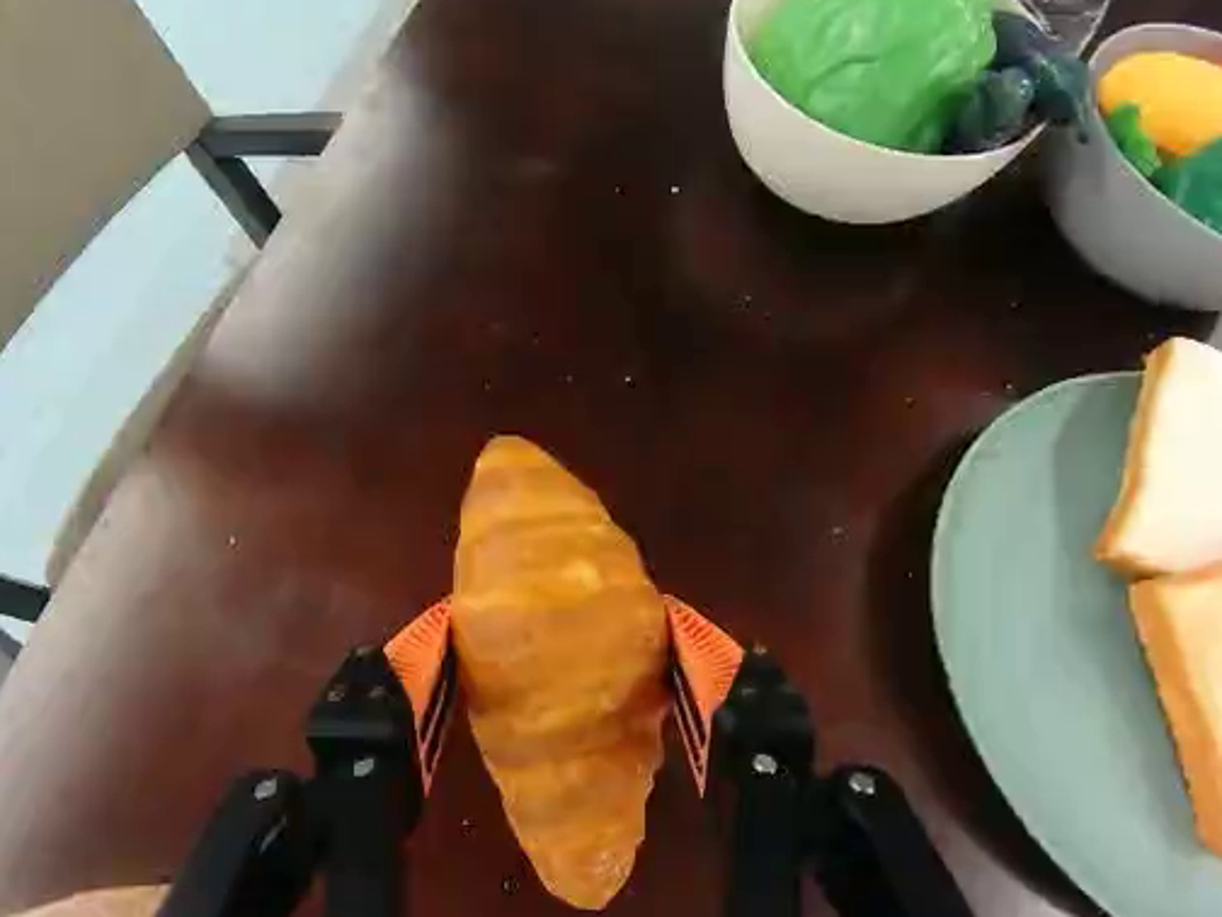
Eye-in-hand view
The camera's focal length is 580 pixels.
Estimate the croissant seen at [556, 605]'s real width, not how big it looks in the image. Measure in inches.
About 2.2 in.
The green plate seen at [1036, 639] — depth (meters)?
About 0.245 m.
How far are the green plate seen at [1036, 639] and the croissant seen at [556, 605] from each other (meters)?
About 0.223 m.
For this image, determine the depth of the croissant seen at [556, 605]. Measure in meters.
About 0.160 m.
